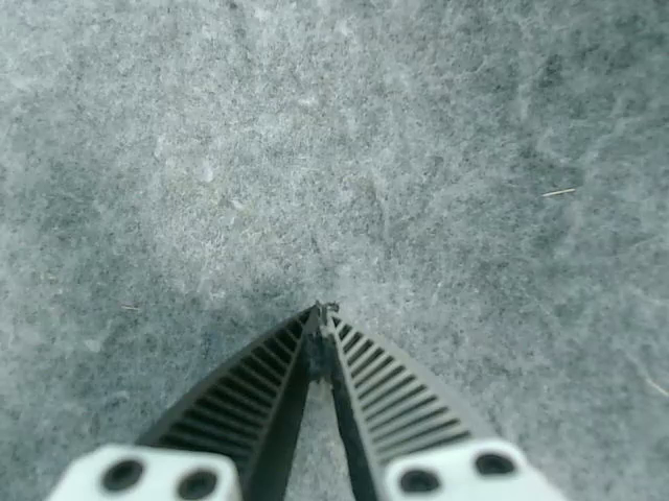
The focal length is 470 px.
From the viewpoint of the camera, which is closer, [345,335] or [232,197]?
[345,335]

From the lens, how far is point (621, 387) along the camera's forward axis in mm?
128

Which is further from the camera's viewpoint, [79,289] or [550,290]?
[79,289]

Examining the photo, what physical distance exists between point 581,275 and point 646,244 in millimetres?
20

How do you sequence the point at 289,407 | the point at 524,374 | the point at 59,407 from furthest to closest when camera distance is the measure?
the point at 59,407 > the point at 524,374 > the point at 289,407

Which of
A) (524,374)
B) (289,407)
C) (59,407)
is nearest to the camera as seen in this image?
(289,407)

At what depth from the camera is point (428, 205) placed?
5.67 inches

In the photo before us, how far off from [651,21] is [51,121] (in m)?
0.201

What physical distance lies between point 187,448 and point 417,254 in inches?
3.33

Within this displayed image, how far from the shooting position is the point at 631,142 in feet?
0.452

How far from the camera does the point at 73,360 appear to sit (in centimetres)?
15.5

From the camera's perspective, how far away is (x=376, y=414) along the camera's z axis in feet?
0.297

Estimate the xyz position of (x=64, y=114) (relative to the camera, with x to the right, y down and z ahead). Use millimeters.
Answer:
(-96, -48, 169)

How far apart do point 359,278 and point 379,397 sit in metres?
0.053

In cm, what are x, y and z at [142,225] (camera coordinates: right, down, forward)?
(-6.4, -0.8, 15.8)

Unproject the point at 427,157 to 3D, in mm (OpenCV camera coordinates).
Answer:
(29, -29, 146)

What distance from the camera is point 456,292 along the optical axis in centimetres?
13.9

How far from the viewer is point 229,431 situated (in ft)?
0.291

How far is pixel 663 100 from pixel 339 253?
10.5 centimetres

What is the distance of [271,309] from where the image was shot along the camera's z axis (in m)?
0.146

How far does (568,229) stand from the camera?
0.448ft

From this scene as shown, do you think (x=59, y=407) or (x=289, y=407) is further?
(x=59, y=407)

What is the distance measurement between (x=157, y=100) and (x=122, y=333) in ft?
0.262
